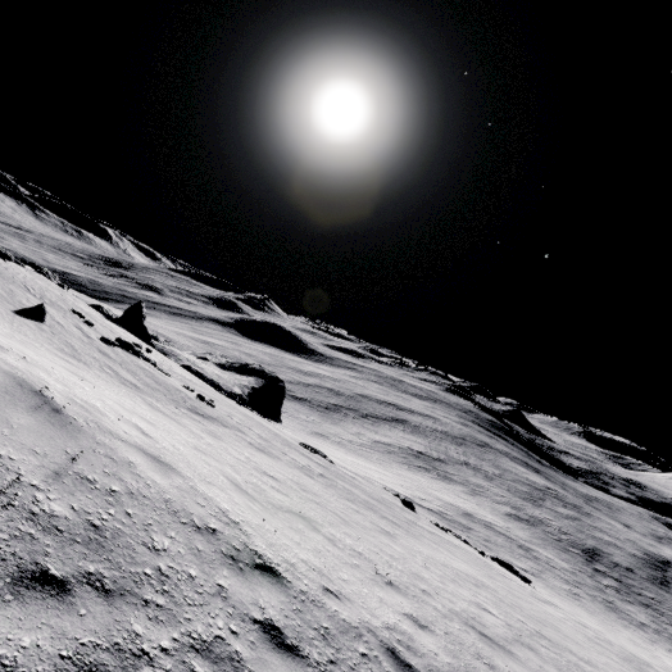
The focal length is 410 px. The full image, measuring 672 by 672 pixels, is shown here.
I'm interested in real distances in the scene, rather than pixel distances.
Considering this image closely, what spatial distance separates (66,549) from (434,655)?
5931 millimetres

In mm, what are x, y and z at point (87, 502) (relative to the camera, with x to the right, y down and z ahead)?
(-2472, 1665, 3844)

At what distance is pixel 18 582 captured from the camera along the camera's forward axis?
8.70 feet

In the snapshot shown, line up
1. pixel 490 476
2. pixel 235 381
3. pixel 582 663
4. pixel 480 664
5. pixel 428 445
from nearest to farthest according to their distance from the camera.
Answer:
pixel 480 664, pixel 582 663, pixel 235 381, pixel 490 476, pixel 428 445

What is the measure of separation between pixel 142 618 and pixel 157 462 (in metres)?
2.86

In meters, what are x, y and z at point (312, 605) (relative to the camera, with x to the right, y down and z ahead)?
(-0.31, 3.46, 5.07)

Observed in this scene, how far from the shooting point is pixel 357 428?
216ft

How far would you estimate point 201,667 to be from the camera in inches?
123

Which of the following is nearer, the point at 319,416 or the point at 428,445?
the point at 319,416

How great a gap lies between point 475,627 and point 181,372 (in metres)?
18.2

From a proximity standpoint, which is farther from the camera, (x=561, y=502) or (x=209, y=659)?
(x=561, y=502)

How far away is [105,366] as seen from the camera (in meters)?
11.7

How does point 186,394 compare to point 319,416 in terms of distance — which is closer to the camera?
point 186,394

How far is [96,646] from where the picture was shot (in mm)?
2651

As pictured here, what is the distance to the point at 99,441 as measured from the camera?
494 cm

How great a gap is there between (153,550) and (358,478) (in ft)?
67.1

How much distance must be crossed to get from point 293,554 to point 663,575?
61.4 metres

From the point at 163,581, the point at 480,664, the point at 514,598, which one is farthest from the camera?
the point at 514,598

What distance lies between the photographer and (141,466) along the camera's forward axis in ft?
16.9

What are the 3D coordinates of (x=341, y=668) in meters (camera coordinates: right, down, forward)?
(0.06, 3.68, 4.37)

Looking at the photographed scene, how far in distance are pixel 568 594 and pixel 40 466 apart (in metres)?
31.6

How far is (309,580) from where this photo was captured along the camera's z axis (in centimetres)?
576

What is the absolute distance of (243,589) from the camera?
4369 millimetres
